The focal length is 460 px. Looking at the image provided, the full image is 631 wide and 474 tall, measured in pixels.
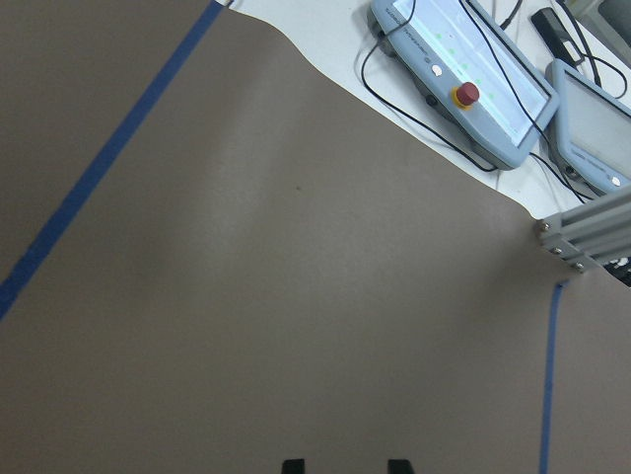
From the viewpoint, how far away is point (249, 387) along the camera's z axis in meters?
0.277

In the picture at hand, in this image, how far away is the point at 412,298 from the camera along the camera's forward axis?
1.180ft

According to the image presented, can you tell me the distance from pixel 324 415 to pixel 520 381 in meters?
0.190

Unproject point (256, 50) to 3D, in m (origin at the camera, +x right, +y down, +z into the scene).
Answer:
(-0.047, -0.150, 0.364)

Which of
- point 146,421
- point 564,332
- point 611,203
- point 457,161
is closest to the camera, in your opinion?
point 146,421

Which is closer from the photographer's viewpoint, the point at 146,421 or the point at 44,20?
the point at 146,421

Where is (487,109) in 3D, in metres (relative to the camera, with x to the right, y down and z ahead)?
(0.235, -0.179, 0.628)

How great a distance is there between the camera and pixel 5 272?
23.6cm

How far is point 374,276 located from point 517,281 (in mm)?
161

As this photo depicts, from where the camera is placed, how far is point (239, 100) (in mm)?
342

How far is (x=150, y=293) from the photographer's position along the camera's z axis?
0.267 m

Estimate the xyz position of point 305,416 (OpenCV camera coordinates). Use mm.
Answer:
(-7, 111, 287)

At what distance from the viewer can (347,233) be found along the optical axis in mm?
350

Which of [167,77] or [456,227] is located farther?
[456,227]

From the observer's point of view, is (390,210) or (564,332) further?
(564,332)

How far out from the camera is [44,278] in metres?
0.244

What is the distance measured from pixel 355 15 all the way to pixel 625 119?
0.564m

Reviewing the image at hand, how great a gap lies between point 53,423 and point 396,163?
1.014 ft

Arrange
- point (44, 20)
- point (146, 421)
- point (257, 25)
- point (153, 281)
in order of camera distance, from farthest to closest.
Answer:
point (257, 25)
point (44, 20)
point (153, 281)
point (146, 421)

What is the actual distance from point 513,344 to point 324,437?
200 millimetres

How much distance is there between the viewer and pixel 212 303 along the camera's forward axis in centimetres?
28.3

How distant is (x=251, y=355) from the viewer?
284 mm

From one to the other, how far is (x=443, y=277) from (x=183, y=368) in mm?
222
